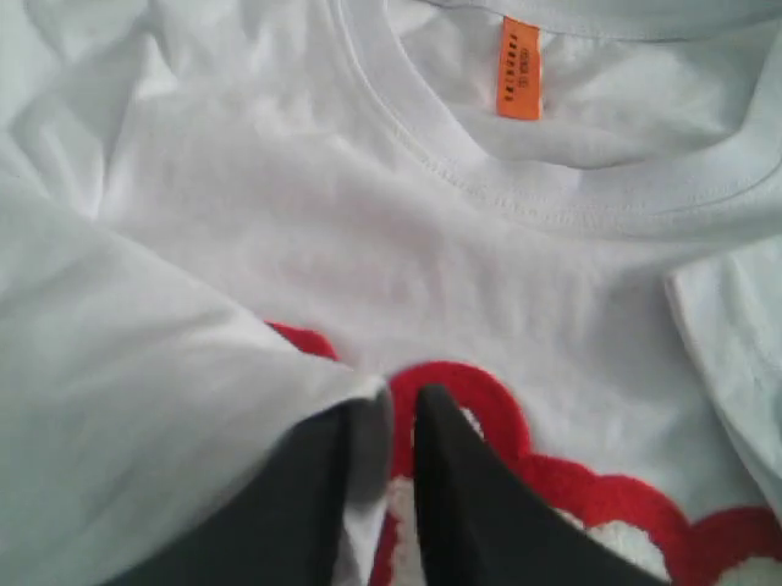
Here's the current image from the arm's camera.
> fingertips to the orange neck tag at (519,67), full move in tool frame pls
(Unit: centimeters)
4.9 cm to the right, 6.3 cm up and 12.5 cm forward
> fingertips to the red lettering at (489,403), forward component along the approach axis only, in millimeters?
32 mm
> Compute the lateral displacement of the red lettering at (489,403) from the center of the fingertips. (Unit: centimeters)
2.7 cm to the right
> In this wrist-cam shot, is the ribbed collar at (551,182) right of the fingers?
Yes
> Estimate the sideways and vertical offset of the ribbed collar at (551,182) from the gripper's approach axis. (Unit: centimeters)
5.3 cm to the right and 3.1 cm up
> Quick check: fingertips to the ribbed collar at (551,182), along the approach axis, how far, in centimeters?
8.4 cm
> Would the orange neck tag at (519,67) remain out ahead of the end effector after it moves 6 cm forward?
Yes
